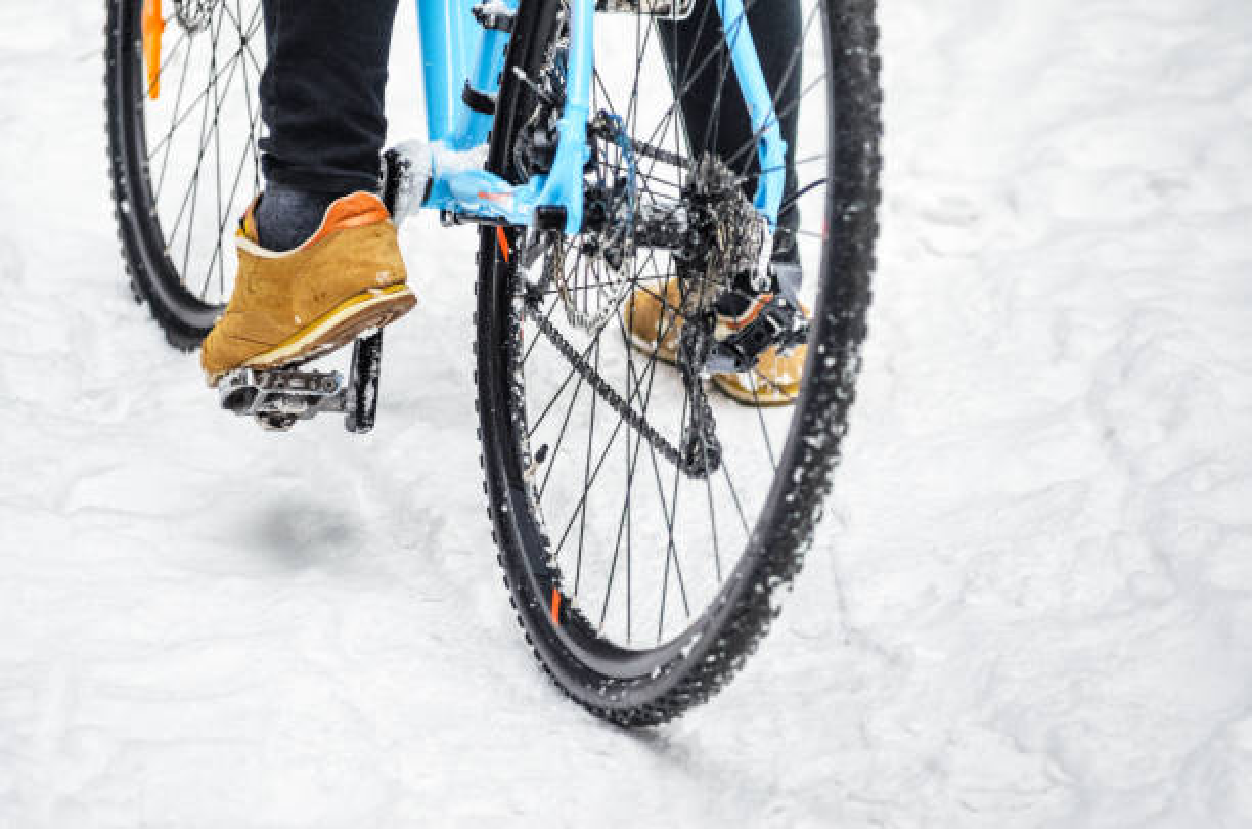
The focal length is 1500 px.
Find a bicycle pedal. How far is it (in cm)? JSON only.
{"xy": [307, 391], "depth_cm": 126.5}
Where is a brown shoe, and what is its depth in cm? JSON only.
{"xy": [311, 291], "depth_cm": 119.0}
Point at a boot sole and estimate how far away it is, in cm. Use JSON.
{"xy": [334, 330], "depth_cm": 119.4}
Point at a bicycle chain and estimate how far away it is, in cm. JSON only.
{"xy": [700, 408], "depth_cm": 121.5}
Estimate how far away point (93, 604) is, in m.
1.20
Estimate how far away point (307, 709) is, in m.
1.12
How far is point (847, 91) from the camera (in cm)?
94.1
